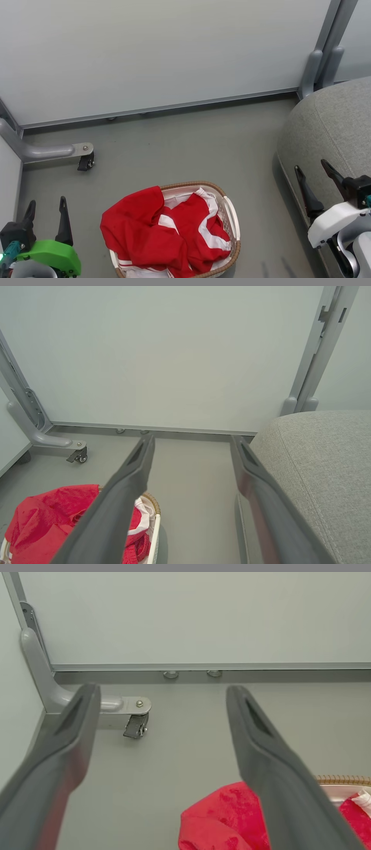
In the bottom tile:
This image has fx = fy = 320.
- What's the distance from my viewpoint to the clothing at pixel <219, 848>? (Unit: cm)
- 35.2 cm
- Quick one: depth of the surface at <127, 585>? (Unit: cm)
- 56.1 cm
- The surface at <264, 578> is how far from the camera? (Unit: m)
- 0.577 m
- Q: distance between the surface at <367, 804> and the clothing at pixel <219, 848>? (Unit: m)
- 0.229 m
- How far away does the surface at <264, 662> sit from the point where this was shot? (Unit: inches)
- 28.7 in
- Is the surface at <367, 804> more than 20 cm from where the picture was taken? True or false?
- true
